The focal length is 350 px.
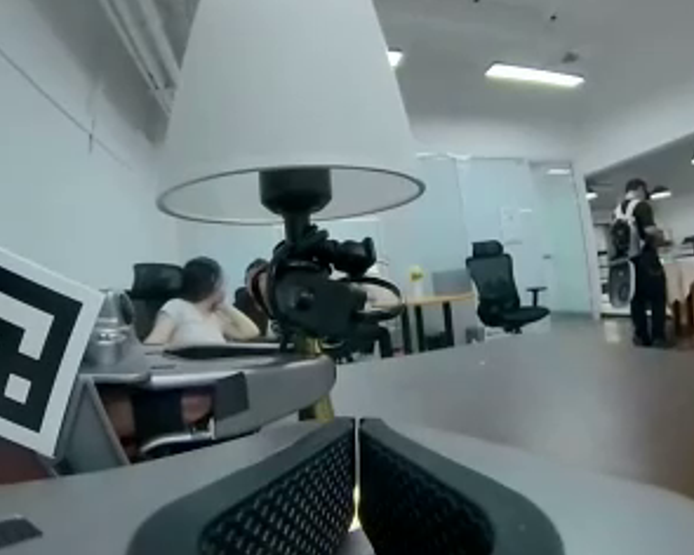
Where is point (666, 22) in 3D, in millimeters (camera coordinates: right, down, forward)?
(3592, -2784, 2482)

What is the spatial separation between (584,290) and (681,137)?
2.240 meters

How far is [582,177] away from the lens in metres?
4.063

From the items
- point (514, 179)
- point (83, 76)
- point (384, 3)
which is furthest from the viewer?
point (514, 179)

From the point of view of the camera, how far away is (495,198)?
3.932 metres

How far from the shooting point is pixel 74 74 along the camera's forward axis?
1771 millimetres

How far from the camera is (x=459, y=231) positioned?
12.634ft

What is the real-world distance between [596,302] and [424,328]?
2510 millimetres

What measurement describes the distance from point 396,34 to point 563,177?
290.8 centimetres

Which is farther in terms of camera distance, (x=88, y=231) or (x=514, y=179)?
(x=514, y=179)

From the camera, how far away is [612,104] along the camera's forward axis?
136.08 inches

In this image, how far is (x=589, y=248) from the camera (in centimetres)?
408.1

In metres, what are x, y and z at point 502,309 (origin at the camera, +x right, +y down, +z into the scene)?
(1.409, 0.310, 3.074)

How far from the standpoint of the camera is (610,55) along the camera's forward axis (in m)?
3.289

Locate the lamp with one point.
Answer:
[290, 74]

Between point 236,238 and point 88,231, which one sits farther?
point 236,238

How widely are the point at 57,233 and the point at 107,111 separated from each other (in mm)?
1175

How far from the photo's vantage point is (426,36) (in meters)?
3.150
